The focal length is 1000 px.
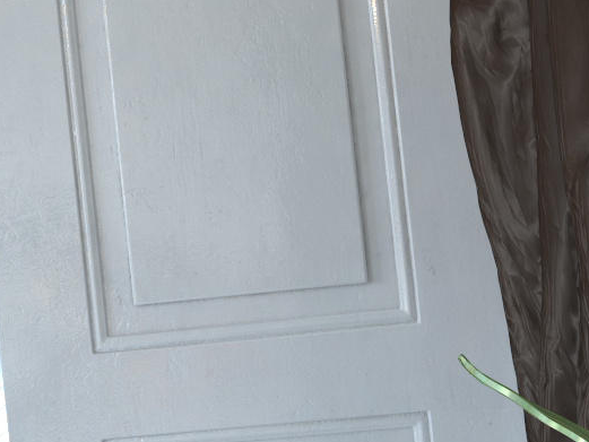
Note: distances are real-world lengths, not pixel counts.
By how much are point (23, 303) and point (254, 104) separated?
1.30 ft

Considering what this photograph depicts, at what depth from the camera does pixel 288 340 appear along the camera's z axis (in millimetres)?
1298

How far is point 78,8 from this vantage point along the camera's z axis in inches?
50.4

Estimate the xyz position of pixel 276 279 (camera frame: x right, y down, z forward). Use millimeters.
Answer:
(-24, 75, 1294)

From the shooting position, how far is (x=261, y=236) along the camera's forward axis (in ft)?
4.24

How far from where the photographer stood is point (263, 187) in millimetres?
1289

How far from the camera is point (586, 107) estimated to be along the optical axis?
3.00 feet

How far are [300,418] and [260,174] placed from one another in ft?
1.04

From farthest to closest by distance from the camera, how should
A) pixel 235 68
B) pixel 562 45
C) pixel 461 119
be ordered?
pixel 235 68
pixel 461 119
pixel 562 45

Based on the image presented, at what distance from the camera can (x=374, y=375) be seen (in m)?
1.30

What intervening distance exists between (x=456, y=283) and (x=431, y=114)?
0.71 feet

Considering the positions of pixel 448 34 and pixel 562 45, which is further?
pixel 448 34

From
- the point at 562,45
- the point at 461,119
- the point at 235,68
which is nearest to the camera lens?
the point at 562,45

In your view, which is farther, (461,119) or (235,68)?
(235,68)

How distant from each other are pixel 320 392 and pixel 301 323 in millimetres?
91

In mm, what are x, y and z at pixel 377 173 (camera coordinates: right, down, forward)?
(105, -62, 1301)

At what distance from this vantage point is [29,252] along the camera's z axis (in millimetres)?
1283

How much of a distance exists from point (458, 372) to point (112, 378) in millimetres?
442

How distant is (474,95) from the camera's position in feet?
3.27

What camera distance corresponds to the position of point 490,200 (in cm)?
100

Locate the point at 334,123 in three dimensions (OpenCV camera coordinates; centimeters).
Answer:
(5, -12, 129)

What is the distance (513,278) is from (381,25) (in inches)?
17.0

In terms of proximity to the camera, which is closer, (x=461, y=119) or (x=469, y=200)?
(x=461, y=119)
